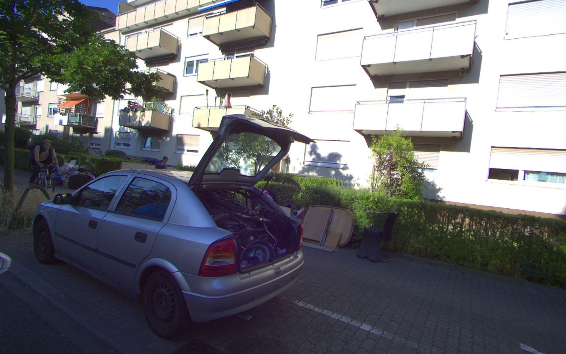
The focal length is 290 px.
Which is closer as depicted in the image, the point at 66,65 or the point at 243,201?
the point at 243,201

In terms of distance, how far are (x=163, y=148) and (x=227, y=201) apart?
20390 millimetres

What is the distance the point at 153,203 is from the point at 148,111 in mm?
19488

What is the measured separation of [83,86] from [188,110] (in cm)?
1636

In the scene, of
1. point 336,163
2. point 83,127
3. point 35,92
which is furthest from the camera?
point 35,92

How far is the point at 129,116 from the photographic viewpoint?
21647 mm

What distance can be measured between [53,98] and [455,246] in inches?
1544

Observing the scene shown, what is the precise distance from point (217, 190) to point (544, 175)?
12818mm

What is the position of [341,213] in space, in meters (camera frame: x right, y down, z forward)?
(1.32, 0.65, 6.77)

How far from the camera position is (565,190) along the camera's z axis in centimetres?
1027

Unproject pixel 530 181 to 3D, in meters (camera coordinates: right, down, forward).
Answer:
(9.21, -0.11, 10.88)

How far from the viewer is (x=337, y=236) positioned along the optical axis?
21.3 ft

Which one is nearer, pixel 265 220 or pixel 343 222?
pixel 265 220

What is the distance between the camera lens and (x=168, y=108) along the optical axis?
21309mm

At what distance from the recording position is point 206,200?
3265 millimetres

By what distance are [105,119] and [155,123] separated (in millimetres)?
9462

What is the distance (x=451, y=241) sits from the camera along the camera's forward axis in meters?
5.61

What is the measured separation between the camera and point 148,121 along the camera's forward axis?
20365 mm

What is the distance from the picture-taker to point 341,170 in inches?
573

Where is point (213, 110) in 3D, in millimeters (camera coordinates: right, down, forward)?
(-4172, -4219, 17165)

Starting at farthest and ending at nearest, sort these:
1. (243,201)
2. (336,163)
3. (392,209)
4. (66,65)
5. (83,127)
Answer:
(83,127)
(336,163)
(392,209)
(66,65)
(243,201)

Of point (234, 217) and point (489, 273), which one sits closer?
point (234, 217)

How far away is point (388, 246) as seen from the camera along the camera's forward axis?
6277 millimetres
